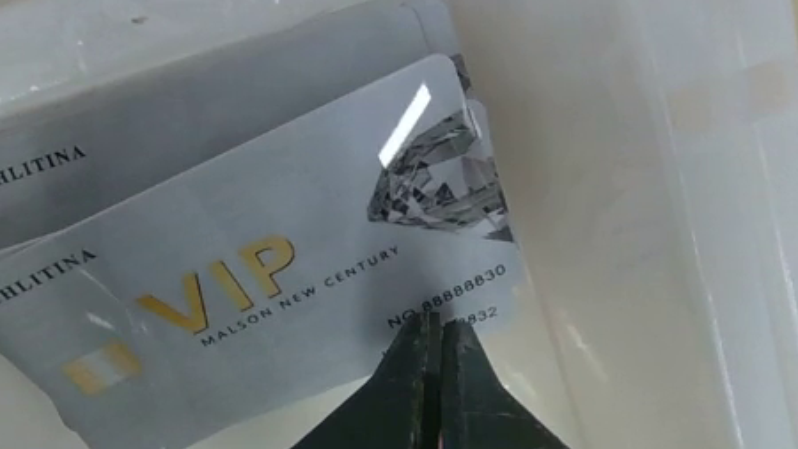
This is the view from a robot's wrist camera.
- Compute the real length of the grey credit card @ (219, 299).
- 87mm
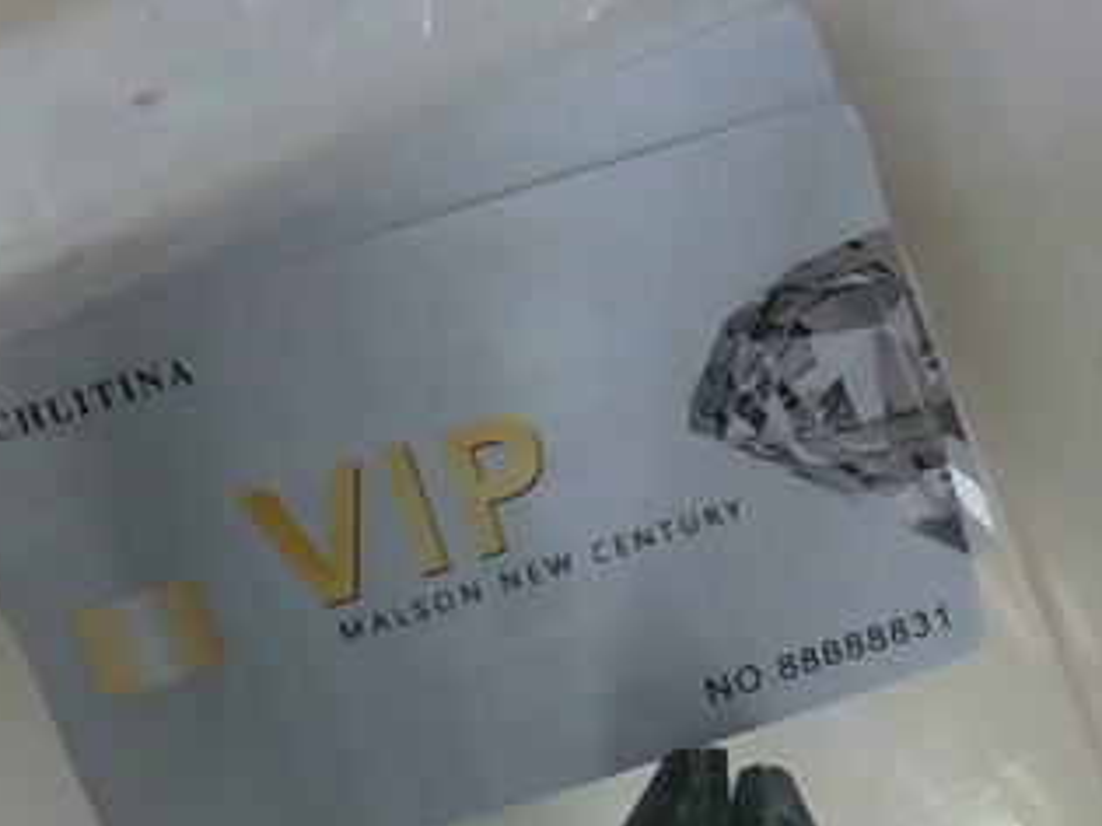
- Compute the real length of the grey-silver card @ (446, 519).
- 85mm
